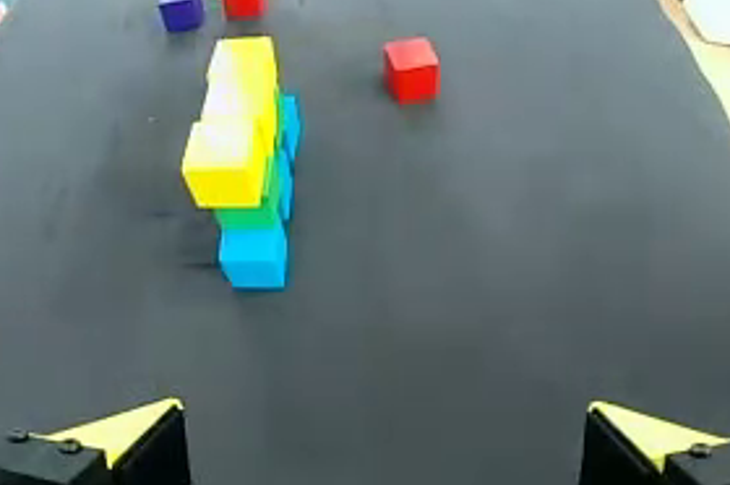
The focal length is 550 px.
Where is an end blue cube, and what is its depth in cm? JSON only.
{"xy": [248, 251], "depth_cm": 27.6}
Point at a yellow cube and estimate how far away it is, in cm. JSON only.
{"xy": [220, 157], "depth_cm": 23.8}
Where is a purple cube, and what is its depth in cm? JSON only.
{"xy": [181, 1], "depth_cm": 41.0}
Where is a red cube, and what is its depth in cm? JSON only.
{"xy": [413, 61], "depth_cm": 36.0}
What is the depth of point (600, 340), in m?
0.276
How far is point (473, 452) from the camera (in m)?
0.245
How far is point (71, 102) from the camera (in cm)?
38.8
